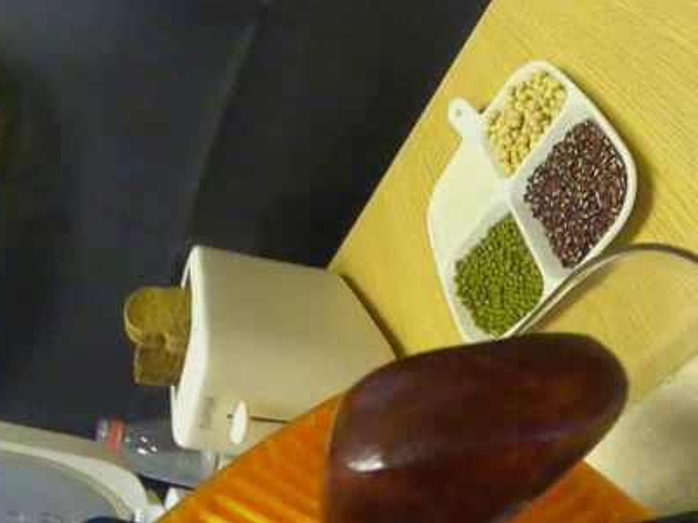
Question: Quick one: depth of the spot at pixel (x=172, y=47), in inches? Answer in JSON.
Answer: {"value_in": 20.7}

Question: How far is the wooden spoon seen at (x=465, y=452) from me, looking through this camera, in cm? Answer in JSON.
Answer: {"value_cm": 5.9}

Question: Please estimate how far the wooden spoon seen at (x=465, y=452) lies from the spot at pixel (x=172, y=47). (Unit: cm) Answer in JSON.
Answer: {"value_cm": 57.6}

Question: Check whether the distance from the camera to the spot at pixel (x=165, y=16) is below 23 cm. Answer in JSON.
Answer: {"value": false}

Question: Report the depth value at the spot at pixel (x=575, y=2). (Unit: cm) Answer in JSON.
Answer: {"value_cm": 31.4}

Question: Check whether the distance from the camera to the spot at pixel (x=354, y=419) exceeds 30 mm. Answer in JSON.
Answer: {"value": true}

